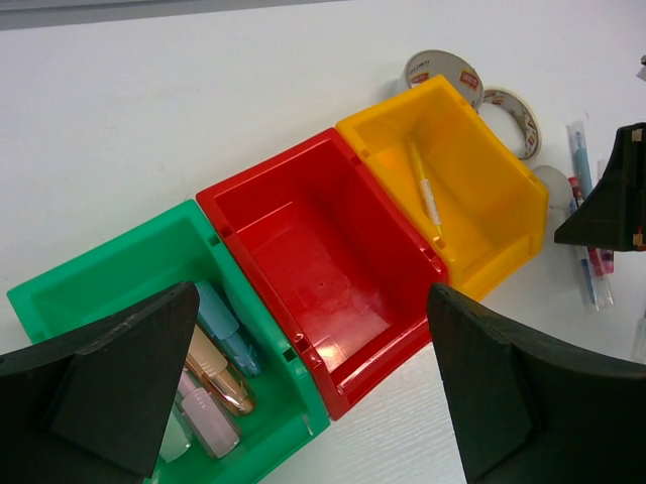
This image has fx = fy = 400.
### Give the true size of the yellow bin @ [490, 199] along its longest axis. In centimetres, please. Tell me briefly.
Approximately 18.0 centimetres.

### i need the depth for the blue pen @ [216, 320]
In centimetres, please. Tell me briefly.
Roughly 29.9 centimetres.

### How far is it from the blue pen @ [216, 320] over to the yellow bin @ [490, 199] (centimetres)? Tell me briefly.
Around 25.6 centimetres.

### The yellow bin @ [490, 199] — depth (centimetres)? Answer in a sentence.
The camera is 35.2 centimetres from the yellow bin @ [490, 199].

